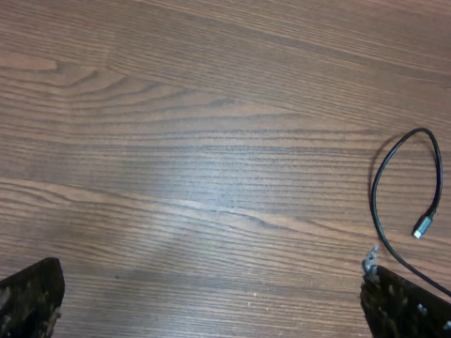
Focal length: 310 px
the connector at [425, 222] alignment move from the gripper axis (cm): right: 24.8; down: 14.4
